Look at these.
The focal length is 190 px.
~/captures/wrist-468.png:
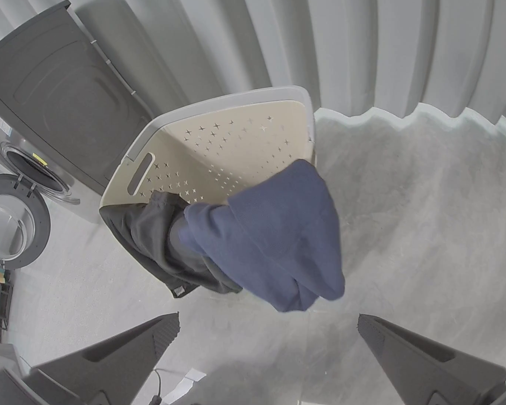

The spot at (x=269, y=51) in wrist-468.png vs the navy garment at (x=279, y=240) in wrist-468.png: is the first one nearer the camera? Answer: nope
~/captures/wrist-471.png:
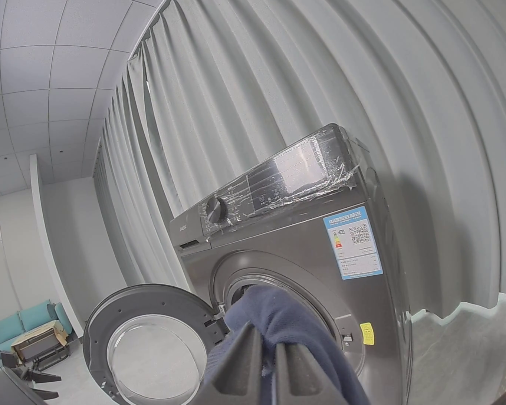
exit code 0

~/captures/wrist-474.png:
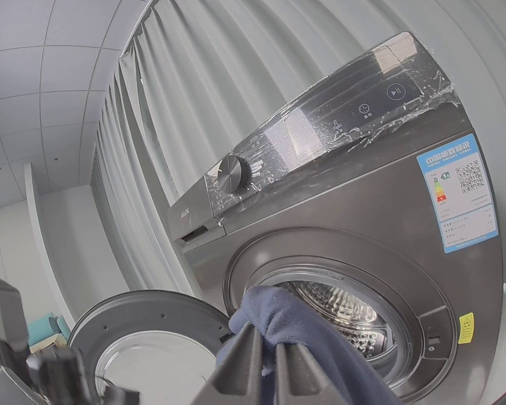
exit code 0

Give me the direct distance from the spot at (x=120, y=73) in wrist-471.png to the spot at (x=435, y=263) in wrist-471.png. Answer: roughly 3230 mm
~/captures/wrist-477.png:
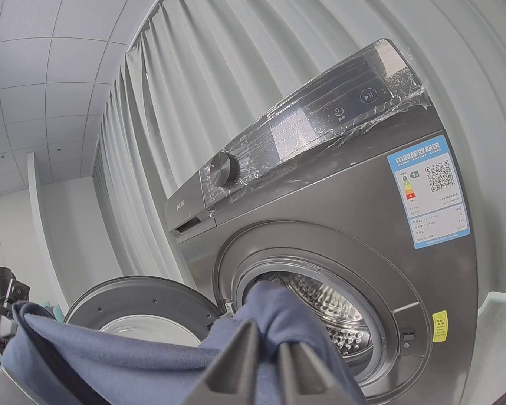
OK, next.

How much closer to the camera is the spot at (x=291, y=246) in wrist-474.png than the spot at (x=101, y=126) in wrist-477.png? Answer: 2162 mm
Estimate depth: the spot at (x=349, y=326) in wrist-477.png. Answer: roughly 504 mm
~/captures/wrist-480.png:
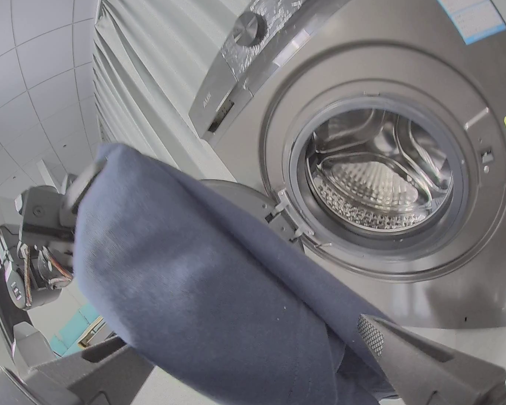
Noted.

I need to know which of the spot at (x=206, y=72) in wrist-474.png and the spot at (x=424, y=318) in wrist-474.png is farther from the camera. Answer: the spot at (x=206, y=72) in wrist-474.png
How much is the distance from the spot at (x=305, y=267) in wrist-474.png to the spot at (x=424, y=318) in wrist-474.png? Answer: roughly 186 mm
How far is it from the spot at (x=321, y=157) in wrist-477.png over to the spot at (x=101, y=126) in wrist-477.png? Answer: roughly 3476 mm
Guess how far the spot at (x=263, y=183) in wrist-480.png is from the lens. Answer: roughly 459 mm
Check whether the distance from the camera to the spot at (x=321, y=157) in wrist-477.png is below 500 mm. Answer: yep
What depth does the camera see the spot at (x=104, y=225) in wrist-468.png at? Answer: roughly 913 mm
